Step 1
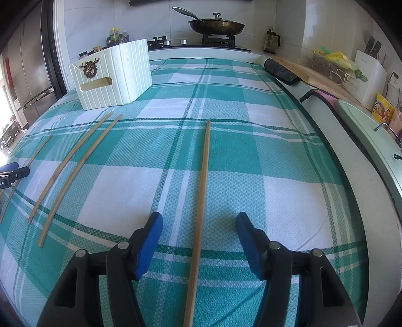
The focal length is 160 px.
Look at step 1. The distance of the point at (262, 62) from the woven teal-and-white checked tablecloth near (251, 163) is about 57.2 centimetres.
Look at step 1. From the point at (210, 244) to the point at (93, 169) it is 15.4 centimetres.
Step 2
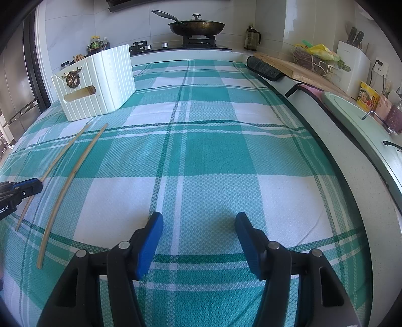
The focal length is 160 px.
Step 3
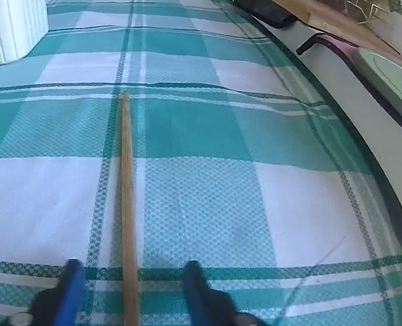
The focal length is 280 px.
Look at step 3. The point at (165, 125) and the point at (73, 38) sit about 21.4 centimetres from each other.
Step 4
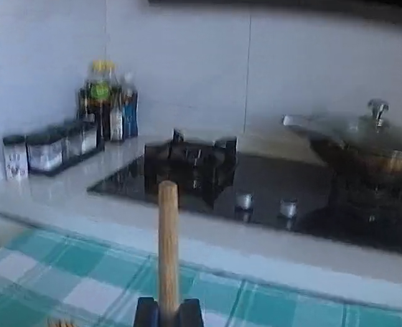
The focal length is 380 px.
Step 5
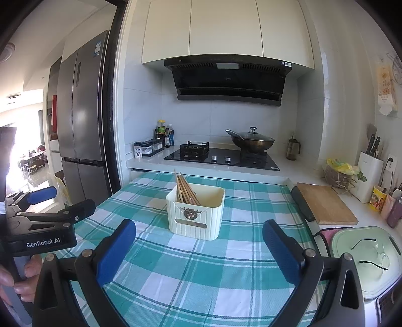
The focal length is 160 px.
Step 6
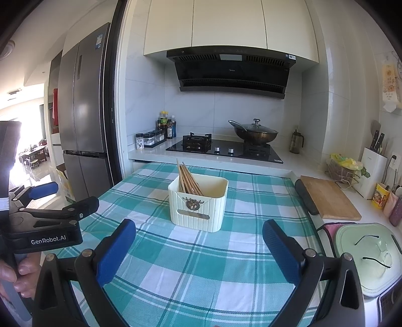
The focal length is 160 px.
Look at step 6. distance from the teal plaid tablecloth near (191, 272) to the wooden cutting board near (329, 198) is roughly 56.5 centimetres
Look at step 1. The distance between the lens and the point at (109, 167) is 15.6 centimetres.
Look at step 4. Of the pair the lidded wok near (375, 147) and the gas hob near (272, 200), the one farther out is the gas hob.
